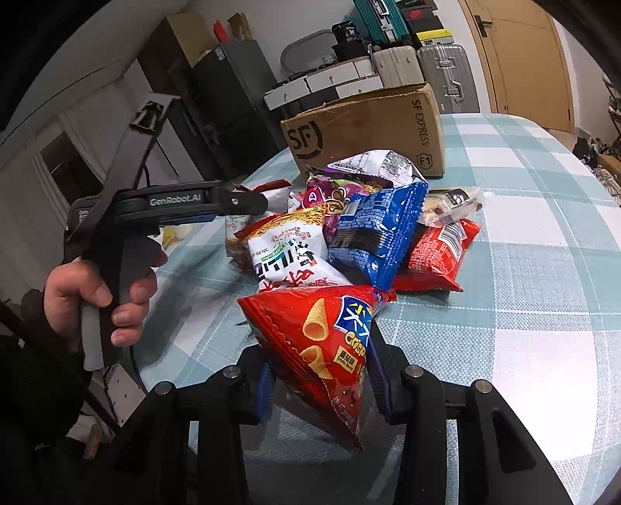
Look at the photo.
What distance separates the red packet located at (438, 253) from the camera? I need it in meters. approximately 0.13m
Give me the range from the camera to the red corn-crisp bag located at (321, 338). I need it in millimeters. approximately 80mm
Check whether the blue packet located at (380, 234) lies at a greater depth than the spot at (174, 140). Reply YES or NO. NO
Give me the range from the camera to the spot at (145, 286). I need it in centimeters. approximately 15cm
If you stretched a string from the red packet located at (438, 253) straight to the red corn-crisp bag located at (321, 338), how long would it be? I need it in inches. approximately 4in
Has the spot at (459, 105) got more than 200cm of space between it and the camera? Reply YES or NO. NO
